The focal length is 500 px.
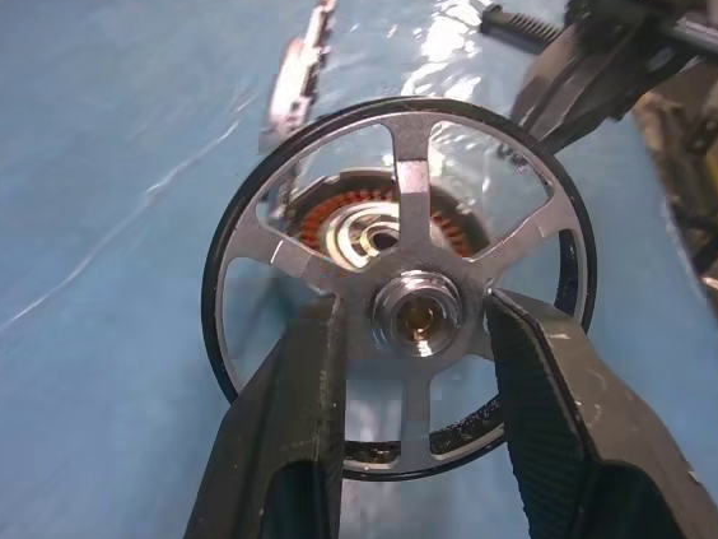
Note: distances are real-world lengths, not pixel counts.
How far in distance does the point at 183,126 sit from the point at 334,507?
294mm

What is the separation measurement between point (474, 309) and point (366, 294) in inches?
0.87

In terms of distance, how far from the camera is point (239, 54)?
0.394 meters

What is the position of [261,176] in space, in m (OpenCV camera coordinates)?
(-0.018, -0.018, 0.095)

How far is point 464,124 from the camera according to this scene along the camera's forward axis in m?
0.096

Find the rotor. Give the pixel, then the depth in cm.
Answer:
(411,200), 9.5 cm

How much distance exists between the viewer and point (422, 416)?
0.342ft

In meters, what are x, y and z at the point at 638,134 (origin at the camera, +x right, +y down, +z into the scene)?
(0.222, -0.107, 0.388)

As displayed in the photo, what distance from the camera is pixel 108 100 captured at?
323mm

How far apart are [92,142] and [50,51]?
0.131 m

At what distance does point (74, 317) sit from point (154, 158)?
0.384ft

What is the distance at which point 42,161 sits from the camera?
10.67 inches

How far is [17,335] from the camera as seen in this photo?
19.4 cm

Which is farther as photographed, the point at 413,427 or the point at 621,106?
the point at 621,106

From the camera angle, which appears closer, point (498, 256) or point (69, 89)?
point (498, 256)

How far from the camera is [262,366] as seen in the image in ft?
0.247

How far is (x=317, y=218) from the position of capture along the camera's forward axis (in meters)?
0.189

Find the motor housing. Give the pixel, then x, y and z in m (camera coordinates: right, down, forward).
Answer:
(350, 224), at (-0.003, -0.016, 0.178)

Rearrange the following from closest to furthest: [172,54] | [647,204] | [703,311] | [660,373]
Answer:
1. [660,373]
2. [703,311]
3. [647,204]
4. [172,54]
